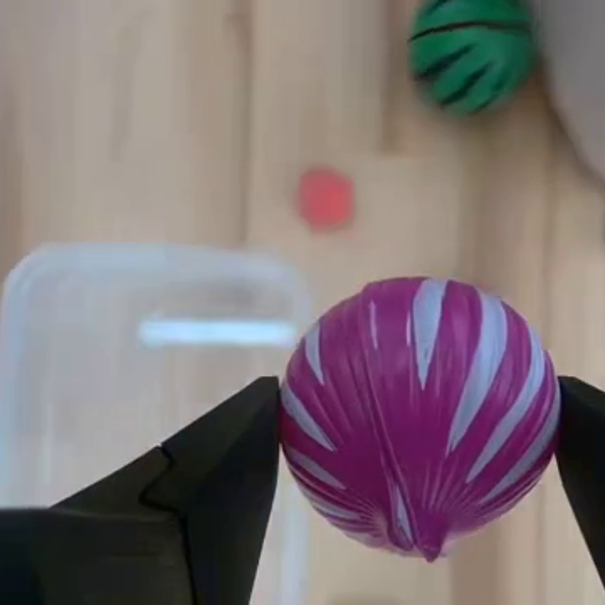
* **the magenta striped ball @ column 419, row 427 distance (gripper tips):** 1.0 inches
